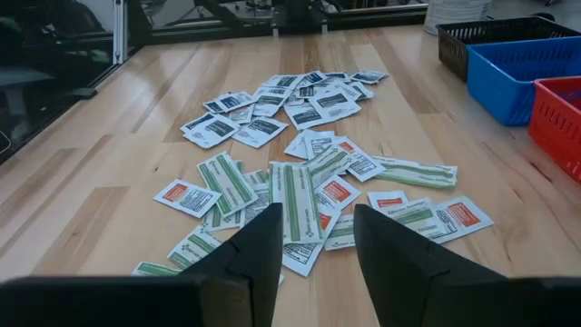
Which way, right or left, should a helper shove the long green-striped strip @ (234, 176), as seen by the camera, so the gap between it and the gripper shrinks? right
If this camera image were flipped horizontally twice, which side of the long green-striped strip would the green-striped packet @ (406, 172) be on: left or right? right
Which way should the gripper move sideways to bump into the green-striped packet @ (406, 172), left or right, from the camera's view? right
